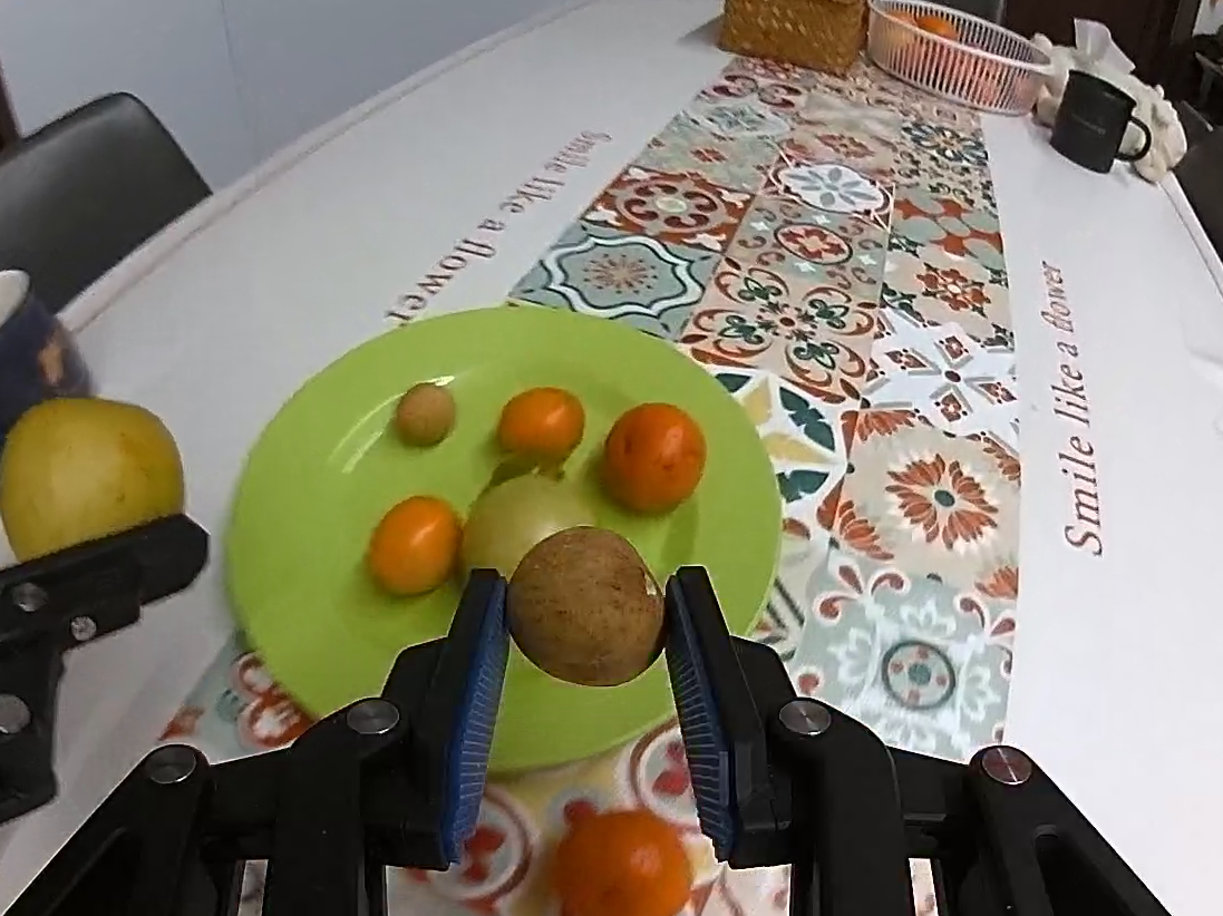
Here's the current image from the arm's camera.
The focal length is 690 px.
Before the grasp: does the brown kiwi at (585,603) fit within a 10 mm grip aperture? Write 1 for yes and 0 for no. 0
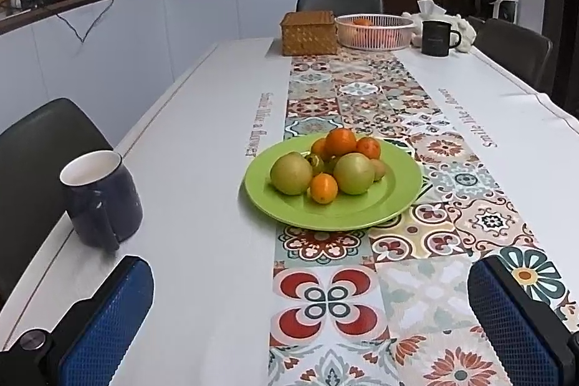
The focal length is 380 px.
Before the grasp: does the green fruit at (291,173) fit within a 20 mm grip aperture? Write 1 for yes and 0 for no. 0
